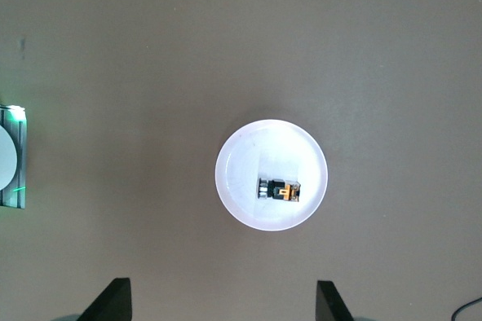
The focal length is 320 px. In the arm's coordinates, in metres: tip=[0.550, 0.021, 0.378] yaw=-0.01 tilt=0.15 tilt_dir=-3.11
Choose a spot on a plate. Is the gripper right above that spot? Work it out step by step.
Plate: at (270, 149)
Where the gripper would land: (270, 183)
Error right in the image ≈ -0.002 m
Error up in the image ≈ 0.054 m
Image right, in the arm's axes = (cos(yaw), sin(yaw)) = (cos(-0.01), sin(-0.01)) = (1.000, -0.010)
Image up, in the arm's axes = (-sin(yaw), cos(yaw)) = (0.010, 1.000)
Move = error right × image right + error up × image up = -0.002 × (1.000, -0.010) + 0.054 × (0.010, 1.000) = (-0.001, 0.054) m
New position = tip + move = (0.550, 0.021) + (-0.001, 0.054) = (0.549, 0.075) m
Length of the move = √((-0.001)² + 0.054²) = 0.054 m
Lined up (within 0.02 m)? 0.054 ≥ 0.02, so no
